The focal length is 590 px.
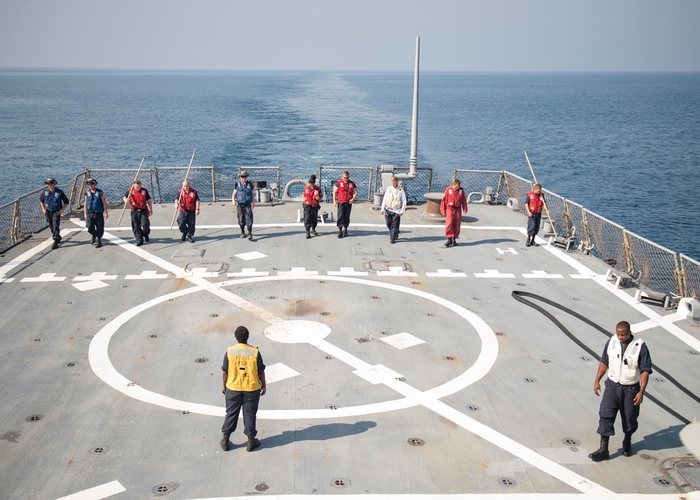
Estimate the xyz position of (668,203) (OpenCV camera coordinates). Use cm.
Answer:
(2379, -347, 4416)

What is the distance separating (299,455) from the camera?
7578 millimetres

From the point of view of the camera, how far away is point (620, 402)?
7.65 meters

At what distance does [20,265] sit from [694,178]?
54.3 m

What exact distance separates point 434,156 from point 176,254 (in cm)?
4703

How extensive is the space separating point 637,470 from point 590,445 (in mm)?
650

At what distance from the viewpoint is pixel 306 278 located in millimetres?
14312

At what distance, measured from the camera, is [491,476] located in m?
7.29

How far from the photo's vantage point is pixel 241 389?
7.38 metres

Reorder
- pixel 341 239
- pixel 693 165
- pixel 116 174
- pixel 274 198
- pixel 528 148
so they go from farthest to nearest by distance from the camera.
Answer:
pixel 528 148
pixel 693 165
pixel 116 174
pixel 274 198
pixel 341 239

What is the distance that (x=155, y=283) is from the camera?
13742 millimetres

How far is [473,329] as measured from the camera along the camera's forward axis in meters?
11.6

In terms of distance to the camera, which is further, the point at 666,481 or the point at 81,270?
the point at 81,270

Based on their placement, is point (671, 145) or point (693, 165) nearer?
point (693, 165)

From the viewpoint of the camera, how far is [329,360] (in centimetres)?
1019

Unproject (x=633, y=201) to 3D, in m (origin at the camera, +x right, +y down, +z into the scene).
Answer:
(21.57, -3.71, 45.09)

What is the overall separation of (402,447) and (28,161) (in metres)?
57.9

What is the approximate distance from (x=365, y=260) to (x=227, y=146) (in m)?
47.3

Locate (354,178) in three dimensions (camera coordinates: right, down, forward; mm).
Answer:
(324, -5056, 42125)

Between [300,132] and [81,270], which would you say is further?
[300,132]

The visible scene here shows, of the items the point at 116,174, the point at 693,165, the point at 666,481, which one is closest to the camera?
the point at 666,481

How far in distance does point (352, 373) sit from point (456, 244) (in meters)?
8.54

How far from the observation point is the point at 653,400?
836 centimetres
